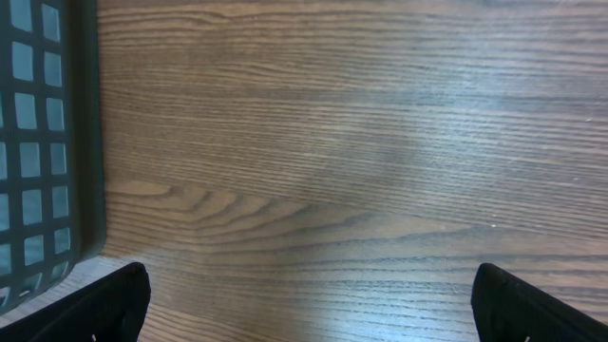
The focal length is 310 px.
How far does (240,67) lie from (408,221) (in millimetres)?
184

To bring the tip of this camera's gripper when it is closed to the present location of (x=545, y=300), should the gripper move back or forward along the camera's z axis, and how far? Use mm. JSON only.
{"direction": "back", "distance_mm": 28}

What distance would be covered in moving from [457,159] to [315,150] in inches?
4.09

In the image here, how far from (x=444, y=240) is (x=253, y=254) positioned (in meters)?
0.155

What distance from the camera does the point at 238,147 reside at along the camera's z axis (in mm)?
265

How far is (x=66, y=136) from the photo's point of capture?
26.1cm

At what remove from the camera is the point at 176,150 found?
0.929 feet

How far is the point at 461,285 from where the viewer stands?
0.223 metres

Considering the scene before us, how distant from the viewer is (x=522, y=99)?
0.205m

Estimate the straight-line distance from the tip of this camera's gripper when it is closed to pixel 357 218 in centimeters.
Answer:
15.1

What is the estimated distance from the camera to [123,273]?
0.085 metres

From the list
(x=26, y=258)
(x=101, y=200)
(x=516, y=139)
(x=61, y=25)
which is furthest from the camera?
(x=101, y=200)

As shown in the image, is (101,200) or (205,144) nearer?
(205,144)

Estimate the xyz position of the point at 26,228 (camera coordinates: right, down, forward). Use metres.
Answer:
(-0.211, 0.043, 0.231)

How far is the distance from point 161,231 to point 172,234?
0.044ft

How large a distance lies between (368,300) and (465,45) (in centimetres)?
20.2

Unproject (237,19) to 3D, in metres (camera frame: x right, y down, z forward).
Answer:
(-0.057, -0.129, 0.258)

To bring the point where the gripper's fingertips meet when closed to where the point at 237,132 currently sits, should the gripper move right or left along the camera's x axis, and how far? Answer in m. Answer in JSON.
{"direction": "left", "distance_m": 0.056}

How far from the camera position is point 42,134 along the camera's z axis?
0.240 metres

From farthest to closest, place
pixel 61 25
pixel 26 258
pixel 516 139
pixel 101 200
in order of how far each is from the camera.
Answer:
pixel 101 200 > pixel 61 25 > pixel 26 258 > pixel 516 139

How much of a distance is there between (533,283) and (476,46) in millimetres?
168

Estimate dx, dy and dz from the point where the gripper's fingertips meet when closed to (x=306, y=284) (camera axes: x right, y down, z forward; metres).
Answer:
(0.002, 0.060, 0.161)

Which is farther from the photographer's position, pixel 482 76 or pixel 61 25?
pixel 61 25

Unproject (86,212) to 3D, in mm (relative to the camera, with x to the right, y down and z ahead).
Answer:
(-205, 38, 288)

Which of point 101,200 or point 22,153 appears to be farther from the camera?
point 101,200

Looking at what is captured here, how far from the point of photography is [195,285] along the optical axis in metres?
0.288

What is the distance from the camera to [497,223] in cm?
21.3
